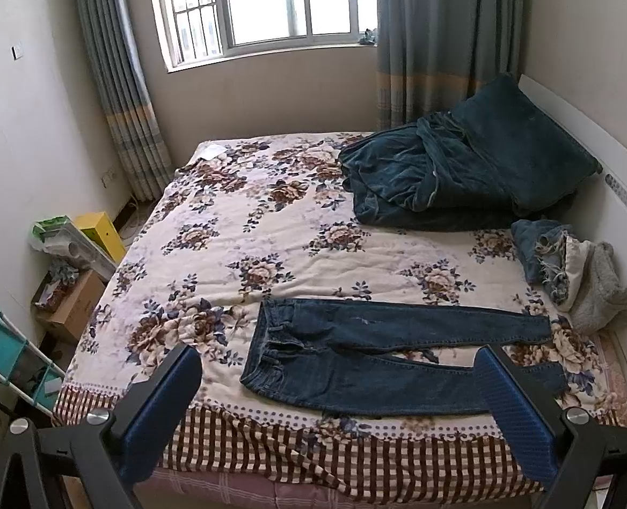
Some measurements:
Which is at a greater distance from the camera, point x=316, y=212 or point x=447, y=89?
Point x=447, y=89

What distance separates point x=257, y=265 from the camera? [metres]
1.12 meters

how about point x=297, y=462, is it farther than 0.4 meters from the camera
Yes

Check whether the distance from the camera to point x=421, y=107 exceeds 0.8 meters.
Yes

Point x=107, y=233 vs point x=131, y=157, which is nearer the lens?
Point x=107, y=233

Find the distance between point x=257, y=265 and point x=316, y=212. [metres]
0.34 meters

